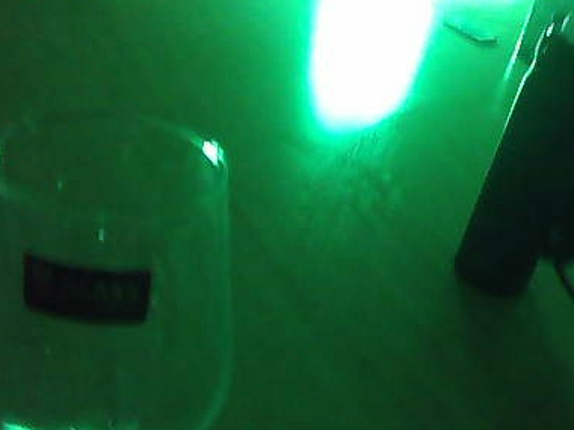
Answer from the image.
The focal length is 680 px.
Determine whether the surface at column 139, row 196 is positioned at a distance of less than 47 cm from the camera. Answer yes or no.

Yes.

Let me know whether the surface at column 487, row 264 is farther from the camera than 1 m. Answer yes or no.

No.

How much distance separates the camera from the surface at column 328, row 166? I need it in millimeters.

Roughly 660 mm.

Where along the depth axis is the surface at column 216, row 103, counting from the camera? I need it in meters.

Roughly 0.734 m.

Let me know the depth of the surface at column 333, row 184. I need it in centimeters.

Roughly 63.3 cm.

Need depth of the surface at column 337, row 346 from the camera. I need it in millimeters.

Roughly 455 mm.

